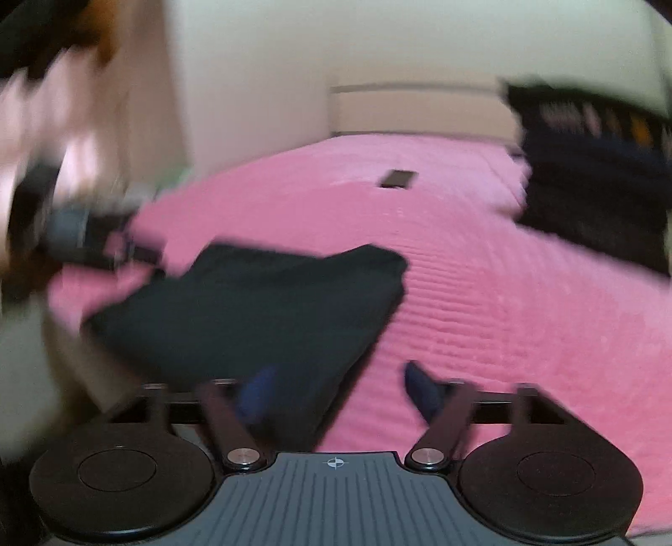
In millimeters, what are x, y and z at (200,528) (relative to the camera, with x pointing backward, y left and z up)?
(-38, 22, -37)

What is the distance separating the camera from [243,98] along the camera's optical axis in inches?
49.32

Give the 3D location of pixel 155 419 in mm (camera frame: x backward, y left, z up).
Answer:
(-70, 47, -32)

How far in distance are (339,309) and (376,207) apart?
0.400m

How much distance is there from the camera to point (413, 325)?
1.144 feet

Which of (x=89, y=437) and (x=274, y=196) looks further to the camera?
(x=274, y=196)

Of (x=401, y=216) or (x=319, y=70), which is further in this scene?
(x=319, y=70)

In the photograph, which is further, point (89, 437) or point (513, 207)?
point (513, 207)

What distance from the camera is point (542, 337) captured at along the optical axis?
0.995ft

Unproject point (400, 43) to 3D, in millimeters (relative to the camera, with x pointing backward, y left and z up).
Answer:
(-1452, -420, 1581)

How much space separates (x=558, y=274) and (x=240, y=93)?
1.483m

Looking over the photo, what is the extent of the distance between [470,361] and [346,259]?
0.211 metres

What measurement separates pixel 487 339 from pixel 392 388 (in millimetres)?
126

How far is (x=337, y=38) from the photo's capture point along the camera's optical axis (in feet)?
5.163

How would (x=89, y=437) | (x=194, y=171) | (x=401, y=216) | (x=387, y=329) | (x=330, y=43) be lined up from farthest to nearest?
(x=330, y=43), (x=194, y=171), (x=401, y=216), (x=387, y=329), (x=89, y=437)

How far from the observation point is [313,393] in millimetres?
248

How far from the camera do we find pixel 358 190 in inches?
30.54

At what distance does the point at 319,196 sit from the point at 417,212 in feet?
0.847

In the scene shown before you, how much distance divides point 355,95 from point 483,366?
2.016 metres

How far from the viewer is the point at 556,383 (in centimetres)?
24.6

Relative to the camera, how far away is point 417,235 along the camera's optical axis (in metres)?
0.537

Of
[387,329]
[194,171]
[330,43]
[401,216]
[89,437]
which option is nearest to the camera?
[89,437]

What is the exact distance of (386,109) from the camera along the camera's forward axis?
5.603ft
